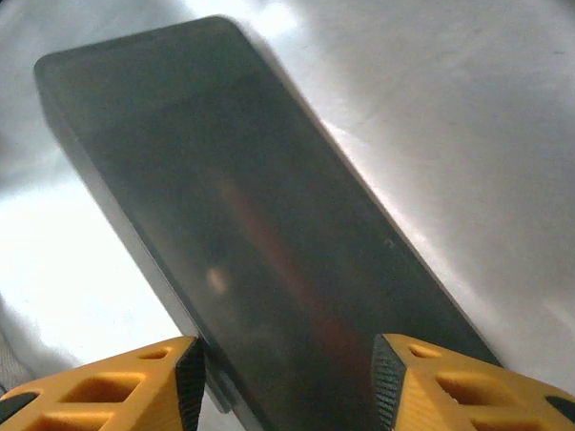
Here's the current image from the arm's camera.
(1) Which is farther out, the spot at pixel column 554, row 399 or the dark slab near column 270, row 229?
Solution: The dark slab near column 270, row 229 is the farther one.
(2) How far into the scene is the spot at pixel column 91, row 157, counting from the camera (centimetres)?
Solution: Close to 10 cm.
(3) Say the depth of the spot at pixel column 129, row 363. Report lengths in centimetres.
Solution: About 7 cm from the camera.
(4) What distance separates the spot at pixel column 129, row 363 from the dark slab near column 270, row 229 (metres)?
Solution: Roughly 0.05 m in a straight line.
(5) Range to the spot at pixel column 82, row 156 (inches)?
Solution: About 4 in.
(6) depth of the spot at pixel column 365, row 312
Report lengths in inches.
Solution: Close to 4 in.
